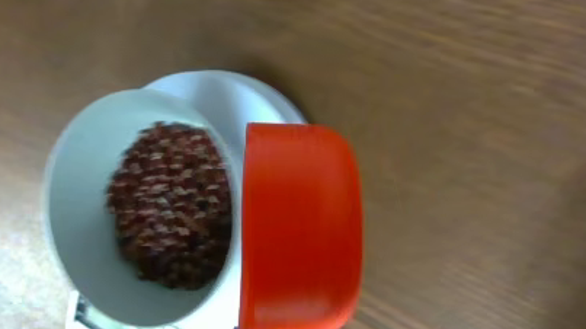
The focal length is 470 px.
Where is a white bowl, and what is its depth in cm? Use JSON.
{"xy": [135, 300], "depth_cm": 26.0}
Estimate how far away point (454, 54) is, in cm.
25.1
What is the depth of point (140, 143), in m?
0.280
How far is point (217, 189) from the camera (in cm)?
25.9
